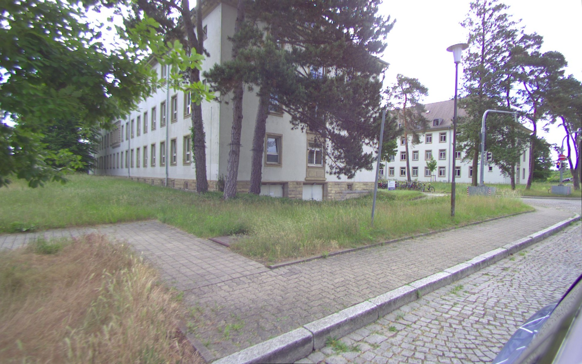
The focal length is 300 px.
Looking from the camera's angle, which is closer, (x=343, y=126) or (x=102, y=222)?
(x=102, y=222)

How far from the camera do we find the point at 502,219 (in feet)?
34.5

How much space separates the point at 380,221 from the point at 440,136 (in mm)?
64020

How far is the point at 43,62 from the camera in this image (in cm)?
275

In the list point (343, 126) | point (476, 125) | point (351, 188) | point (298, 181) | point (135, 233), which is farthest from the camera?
point (476, 125)

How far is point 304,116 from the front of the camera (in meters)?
19.0

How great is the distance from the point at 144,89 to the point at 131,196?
12.2 m

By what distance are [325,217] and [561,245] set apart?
573 centimetres

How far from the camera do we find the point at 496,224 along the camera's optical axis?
30.9ft

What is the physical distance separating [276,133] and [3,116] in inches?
734

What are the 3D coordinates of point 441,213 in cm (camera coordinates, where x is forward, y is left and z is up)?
(957, -490, -106)

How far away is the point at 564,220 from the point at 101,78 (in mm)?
14318

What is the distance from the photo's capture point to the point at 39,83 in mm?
3584

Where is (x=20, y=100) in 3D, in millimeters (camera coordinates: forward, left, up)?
(2696, 2385, 673)

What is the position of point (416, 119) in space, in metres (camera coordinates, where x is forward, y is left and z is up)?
(58.52, -25.09, 11.14)

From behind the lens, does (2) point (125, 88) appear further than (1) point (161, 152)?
No

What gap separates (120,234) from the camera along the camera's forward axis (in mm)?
7038

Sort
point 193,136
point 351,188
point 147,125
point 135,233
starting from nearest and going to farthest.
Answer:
point 135,233
point 193,136
point 351,188
point 147,125

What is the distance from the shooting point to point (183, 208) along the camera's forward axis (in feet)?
32.1

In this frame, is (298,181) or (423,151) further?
(423,151)

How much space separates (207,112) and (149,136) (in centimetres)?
1353

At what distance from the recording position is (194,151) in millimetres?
14455

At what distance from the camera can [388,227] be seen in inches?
290
